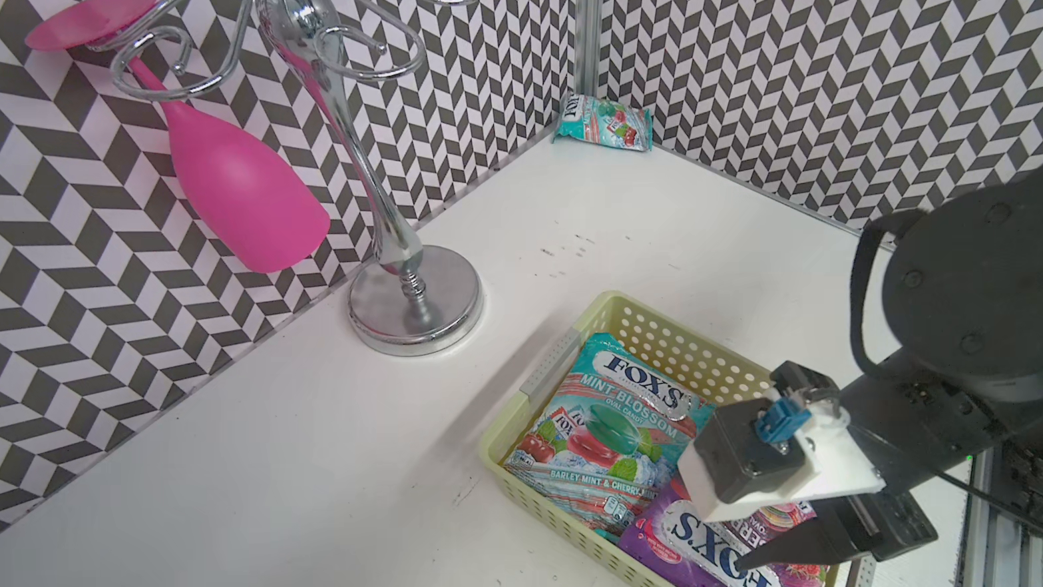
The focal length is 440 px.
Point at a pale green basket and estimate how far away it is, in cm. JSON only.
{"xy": [677, 351], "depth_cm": 44.2}
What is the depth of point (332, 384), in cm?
46.5
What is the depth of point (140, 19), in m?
0.27
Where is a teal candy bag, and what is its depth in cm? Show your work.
Pixel: (607, 123)
Opposite edges: (560, 117), (651, 128)
Apparent size = √((651 − 560)² + (128 − 117)²) = 92 px
Physical size ≈ 14.6 cm
Distance from the camera = focal length × physical size / apparent size = 440 × 14.6 / 92 = 69.8 cm
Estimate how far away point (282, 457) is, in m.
0.42
